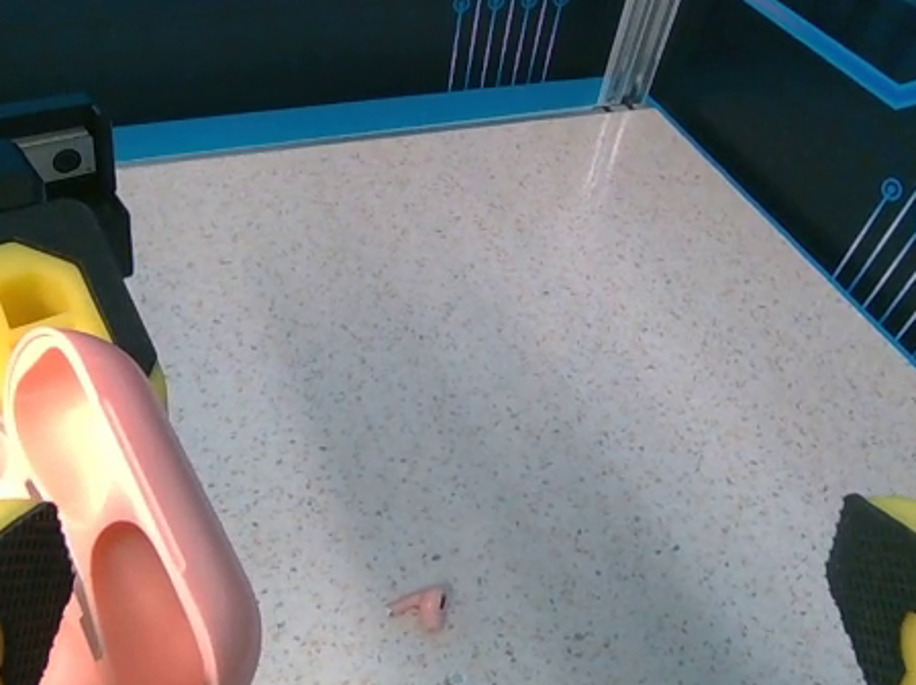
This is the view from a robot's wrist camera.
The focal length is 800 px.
Please say which way the salmon charging case at <158, 641> must be moved horizontally for it to be centred in this photo. Answer: right
Which side of the image would the salmon charging case at <158, 641> move toward on its way to the tiny salmon-red earbud at <429, 600>, the left or the right? Answer: right
In this wrist-camera image, is the salmon charging case at <158, 641> farther from the camera than the tiny salmon-red earbud at <429, 600> or closer to it? Answer: closer
